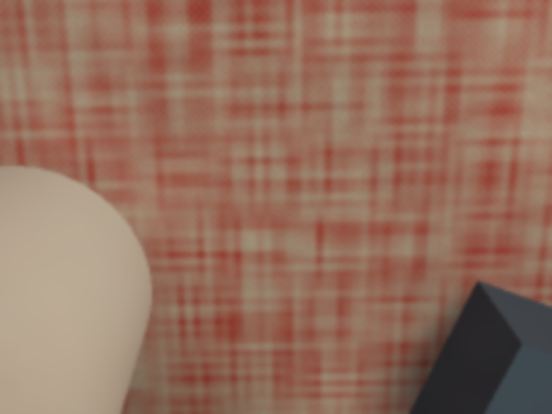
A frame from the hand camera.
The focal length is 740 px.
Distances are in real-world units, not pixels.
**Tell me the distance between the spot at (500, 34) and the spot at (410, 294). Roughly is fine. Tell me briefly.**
~2 inches

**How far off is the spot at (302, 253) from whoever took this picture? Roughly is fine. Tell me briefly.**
Close to 5 inches.

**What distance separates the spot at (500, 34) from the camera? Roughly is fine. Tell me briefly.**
Somewhere near 5 inches.

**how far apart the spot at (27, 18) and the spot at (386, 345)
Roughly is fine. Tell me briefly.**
Around 3 inches, point to point.

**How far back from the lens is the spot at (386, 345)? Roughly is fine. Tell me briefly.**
5 inches, roughly.

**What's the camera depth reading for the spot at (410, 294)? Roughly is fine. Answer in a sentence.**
It's 5 inches away.

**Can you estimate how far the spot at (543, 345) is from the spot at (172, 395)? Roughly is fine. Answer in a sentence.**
That's roughly 3 inches.

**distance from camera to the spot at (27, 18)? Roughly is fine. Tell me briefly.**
Around 5 inches.

